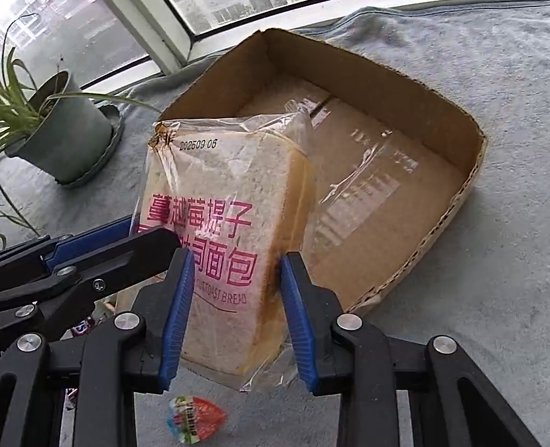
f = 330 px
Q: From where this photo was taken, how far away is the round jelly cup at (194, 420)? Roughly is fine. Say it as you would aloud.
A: Eight inches.
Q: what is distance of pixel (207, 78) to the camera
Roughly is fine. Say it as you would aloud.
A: Twelve inches.
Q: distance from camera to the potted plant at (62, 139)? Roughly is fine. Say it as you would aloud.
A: Fourteen inches.
